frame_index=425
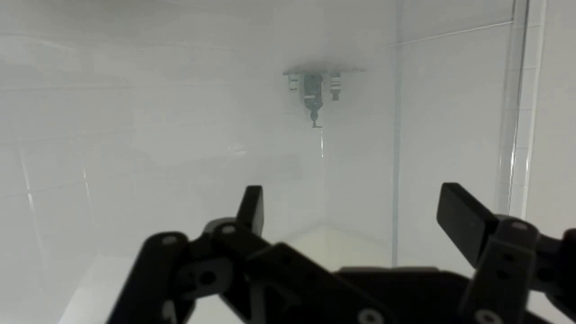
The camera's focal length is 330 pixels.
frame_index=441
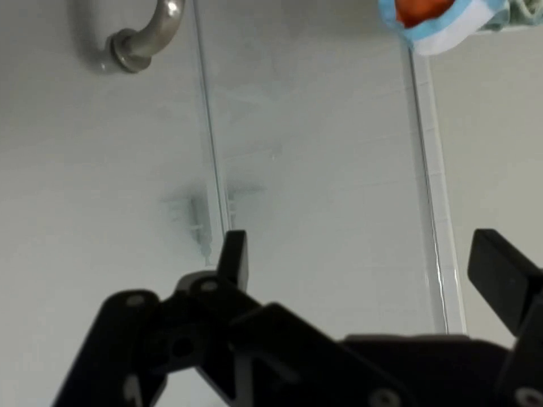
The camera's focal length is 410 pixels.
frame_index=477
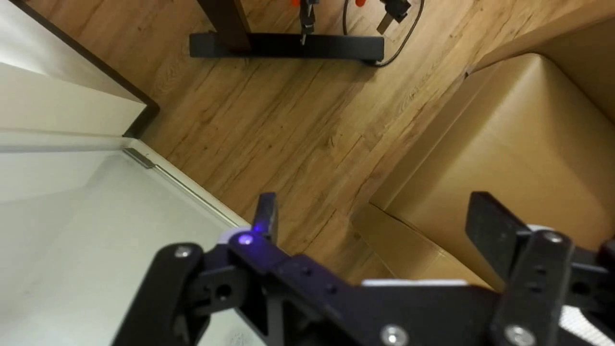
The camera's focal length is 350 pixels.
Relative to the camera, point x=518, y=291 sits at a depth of 86 millimetres.
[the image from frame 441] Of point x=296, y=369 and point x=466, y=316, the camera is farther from point x=466, y=316.
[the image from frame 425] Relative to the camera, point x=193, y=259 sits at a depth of 110 millimetres.
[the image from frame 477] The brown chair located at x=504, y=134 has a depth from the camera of 893 millimetres.
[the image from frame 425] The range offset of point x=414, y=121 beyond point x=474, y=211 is 944 millimetres.
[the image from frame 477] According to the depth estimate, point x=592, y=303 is 114 millimetres from the camera.
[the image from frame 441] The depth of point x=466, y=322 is 949 millimetres.
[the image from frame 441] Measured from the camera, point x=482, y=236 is 152 millimetres away.
